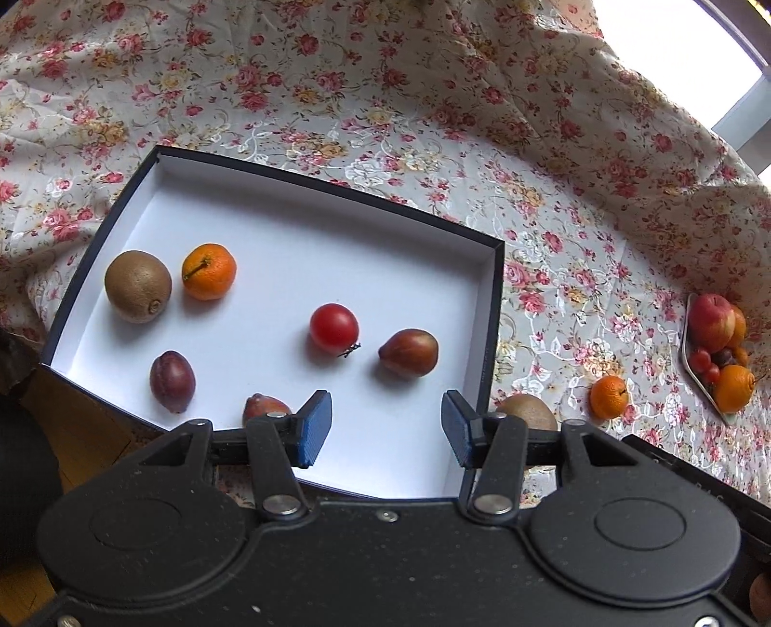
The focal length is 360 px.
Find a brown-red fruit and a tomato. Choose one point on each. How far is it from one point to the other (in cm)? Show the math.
Brown-red fruit: pixel (409, 352), depth: about 25.0 cm
Tomato: pixel (334, 326), depth: about 24.5 cm
Difference in the image plane: about 5.5 cm
Depth difference = 25.0 - 24.5 = 0.5 cm
Distance = sqrt(difference in the image plane^2 + depth difference^2) = sqrt(5.5^2 + 0.5^2) = 5.5 cm
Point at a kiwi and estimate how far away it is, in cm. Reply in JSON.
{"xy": [138, 285], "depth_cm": 20.8}
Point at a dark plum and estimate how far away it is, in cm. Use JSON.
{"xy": [172, 381], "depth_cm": 20.6}
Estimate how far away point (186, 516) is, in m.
0.05
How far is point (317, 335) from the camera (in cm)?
24.5
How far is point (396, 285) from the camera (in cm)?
29.7
